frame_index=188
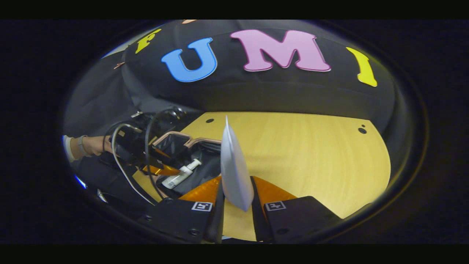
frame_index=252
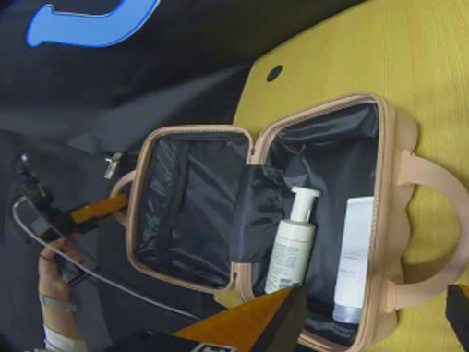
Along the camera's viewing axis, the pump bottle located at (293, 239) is 33.9 cm out.
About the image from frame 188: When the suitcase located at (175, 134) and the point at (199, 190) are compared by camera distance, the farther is the suitcase located at (175, 134).
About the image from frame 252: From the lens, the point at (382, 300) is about 19.1 cm away.
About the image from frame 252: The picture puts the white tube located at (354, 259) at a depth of 25.2 cm.
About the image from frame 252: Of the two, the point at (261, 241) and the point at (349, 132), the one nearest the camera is the point at (349, 132).
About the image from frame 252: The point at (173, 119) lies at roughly 70.2 cm from the camera.
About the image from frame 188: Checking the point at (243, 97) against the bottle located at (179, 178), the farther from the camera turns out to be the point at (243, 97).
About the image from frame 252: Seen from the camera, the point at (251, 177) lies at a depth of 40.5 cm.
